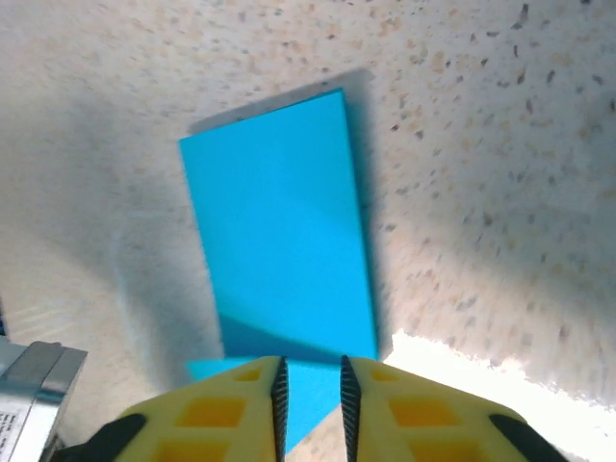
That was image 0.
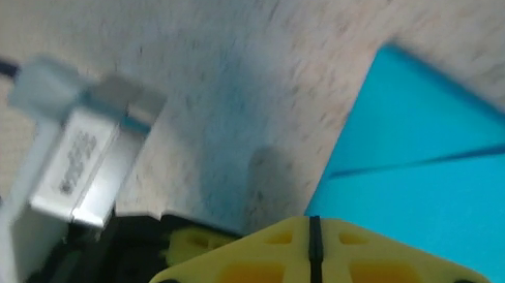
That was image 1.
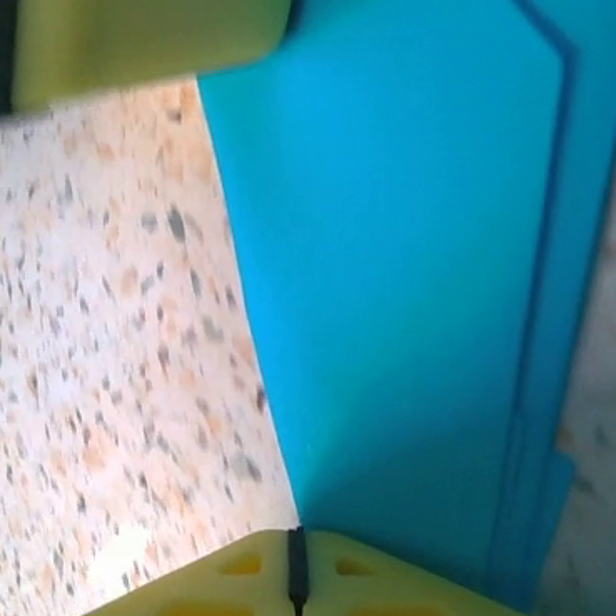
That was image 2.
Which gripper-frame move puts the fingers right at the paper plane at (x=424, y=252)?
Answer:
To get to the paper plane at (x=424, y=252): 0.6 inches to the right, 1.8 inches up and 0.2 inches forward.
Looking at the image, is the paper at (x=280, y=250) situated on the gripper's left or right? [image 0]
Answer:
For the paper at (x=280, y=250), it's left.
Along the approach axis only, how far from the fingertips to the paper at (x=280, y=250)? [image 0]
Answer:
The paper at (x=280, y=250): 2.6 inches.
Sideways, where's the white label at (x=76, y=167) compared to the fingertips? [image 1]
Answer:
Roughly 2.9 inches to the left for the white label at (x=76, y=167).
